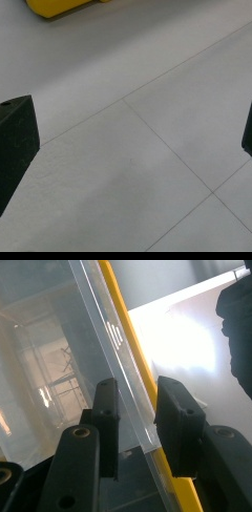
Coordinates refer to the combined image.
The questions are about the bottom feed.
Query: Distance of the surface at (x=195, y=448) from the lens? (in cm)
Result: 7.8 centimeters
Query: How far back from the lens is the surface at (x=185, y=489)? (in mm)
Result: 193 millimeters
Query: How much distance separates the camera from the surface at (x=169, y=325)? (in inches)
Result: 81.5 inches
